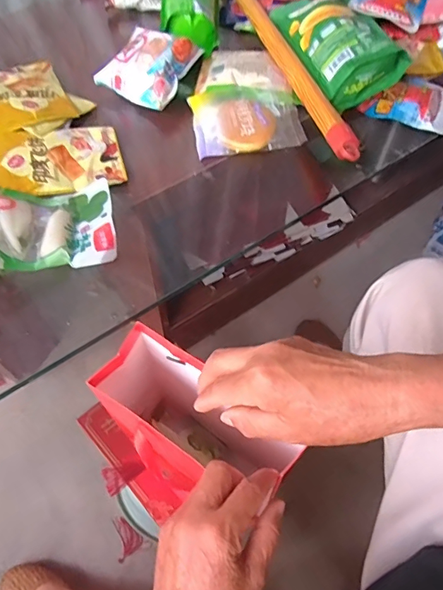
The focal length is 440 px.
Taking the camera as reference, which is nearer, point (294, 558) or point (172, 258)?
point (294, 558)

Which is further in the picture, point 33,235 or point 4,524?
point 4,524

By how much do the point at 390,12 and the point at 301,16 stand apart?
0.120 m

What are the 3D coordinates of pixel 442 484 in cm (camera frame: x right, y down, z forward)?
(19.8, 17.2, 38.8)

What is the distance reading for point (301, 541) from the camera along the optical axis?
2.292 feet

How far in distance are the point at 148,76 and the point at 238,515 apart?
1.728 feet

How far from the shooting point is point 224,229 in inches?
64.46

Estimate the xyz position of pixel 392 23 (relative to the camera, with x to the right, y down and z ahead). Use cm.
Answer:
(23.2, -36.6, 63.7)

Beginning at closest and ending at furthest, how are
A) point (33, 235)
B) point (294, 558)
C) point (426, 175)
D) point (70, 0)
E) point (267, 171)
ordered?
1. point (33, 235)
2. point (294, 558)
3. point (70, 0)
4. point (426, 175)
5. point (267, 171)

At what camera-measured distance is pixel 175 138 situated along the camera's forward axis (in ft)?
1.904

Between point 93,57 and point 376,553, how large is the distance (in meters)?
1.105

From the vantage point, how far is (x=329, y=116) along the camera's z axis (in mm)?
514

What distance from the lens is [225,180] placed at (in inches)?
61.52

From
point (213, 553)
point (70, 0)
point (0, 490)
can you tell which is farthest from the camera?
point (70, 0)

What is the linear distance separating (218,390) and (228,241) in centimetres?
136.9

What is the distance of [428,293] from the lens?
0.421 meters

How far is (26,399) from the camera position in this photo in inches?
32.40

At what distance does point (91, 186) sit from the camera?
1.651 ft

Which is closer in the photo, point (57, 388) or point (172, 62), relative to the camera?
point (172, 62)

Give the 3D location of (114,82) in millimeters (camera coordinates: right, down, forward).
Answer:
(-140, -272, 593)

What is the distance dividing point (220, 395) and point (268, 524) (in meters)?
0.106

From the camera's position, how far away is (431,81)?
2.070ft

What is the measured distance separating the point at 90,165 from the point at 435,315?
408 mm
